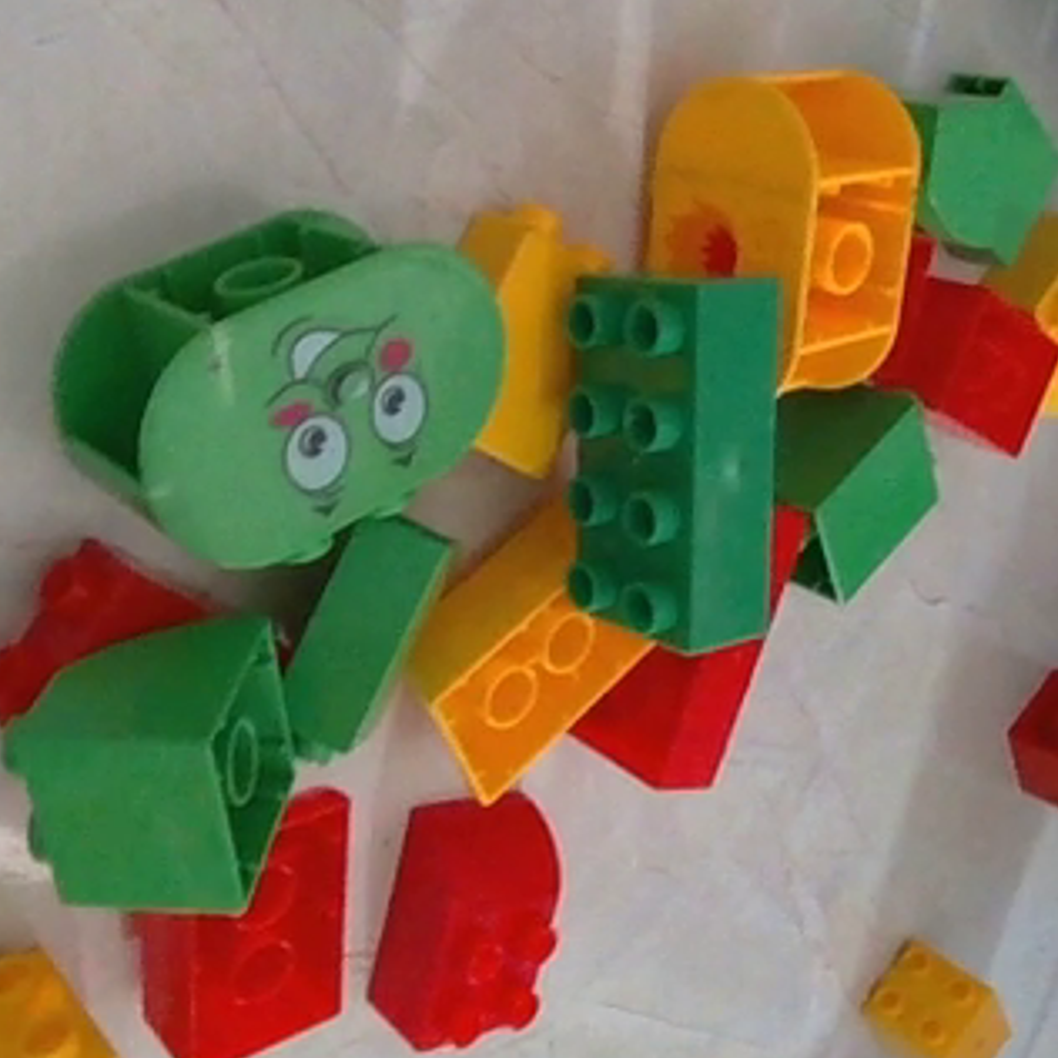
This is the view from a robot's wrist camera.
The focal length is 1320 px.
Calling sorted(objects, key=lambda o: o.y) on pixel coordinates with y pointing down, which is first, the green lego near x=671, y=353 or the green brick near x=390, y=570? -> The green lego
Which direction, right or left, is a sideways-moving arm going if it passes over the green lego near x=671, y=353 before the green brick near x=390, y=570? -> Left
If the arm picks up objects in order from the left of the image to the right, which does it grab first, the green lego near x=671, y=353 or the green brick near x=390, y=570? -> The green brick
When handing tools across in bottom-to-top image order, which of the green brick near x=390, y=570 or the green lego near x=671, y=353 passes over first? -> The green brick
